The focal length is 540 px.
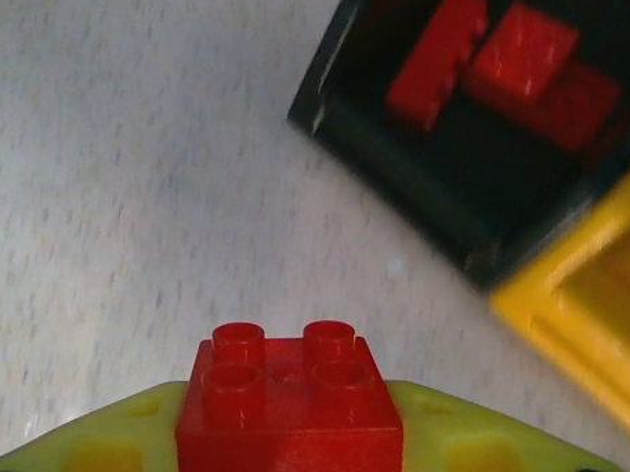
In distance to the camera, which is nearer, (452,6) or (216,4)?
(452,6)

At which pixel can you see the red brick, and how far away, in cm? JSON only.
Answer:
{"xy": [289, 421], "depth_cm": 7.2}

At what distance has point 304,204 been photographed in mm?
273

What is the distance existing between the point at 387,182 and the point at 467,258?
1.84 inches

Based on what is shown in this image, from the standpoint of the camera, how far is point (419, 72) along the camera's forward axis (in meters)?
0.25

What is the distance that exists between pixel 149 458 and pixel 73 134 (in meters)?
0.26

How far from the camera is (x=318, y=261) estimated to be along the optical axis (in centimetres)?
26.8

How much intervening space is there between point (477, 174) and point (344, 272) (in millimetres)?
81

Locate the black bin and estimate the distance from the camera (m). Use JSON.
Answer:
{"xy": [393, 173], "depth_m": 0.236}

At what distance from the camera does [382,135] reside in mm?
232

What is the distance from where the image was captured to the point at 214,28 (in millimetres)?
295

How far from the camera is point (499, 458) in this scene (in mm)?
69

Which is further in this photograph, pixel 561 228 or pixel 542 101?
pixel 542 101

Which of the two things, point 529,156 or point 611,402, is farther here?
point 529,156

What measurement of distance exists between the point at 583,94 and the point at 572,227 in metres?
0.09

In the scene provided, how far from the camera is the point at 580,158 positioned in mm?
241

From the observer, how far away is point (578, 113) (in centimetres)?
24.9

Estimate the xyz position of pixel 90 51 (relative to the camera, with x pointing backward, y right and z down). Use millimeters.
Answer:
(-296, -128, -105)

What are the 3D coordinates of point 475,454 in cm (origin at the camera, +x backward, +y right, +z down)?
(-7.2, 2.1, 2.8)
